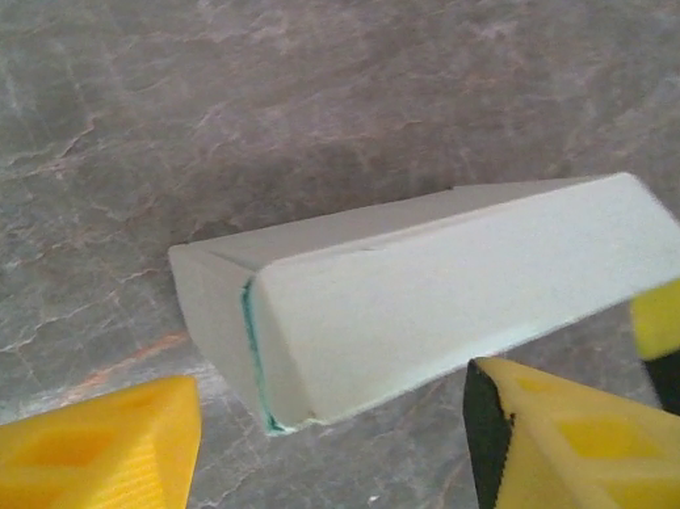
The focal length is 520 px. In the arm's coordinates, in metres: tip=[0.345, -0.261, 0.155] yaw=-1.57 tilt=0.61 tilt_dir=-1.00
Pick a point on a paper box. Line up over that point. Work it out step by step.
Paper box: at (326, 315)
Where the gripper would land: (260, 326)
Gap right in the image ≈ 0.014 m
Gap up in the image ≈ 0.002 m
Image right, in the arm's axes = (cos(yaw), sin(yaw)) = (cos(-1.57), sin(-1.57)) = (0.001, -1.000)
Image up, in the arm's axes = (-sin(yaw), cos(yaw)) = (1.000, 0.001)
Move = gap right × image right + gap up × image up = 0.014 × (0.001, -1.000) + 0.002 × (1.000, 0.001) = (0.002, -0.014) m
Goal = tip + move = (0.345, -0.261) + (0.002, -0.014) = (0.347, -0.275) m
Distance to move = √(0.002² + (-0.014)²) = 0.014 m
Lined up before the move (within 0.02 m)? 0.014 < 0.02, so yes
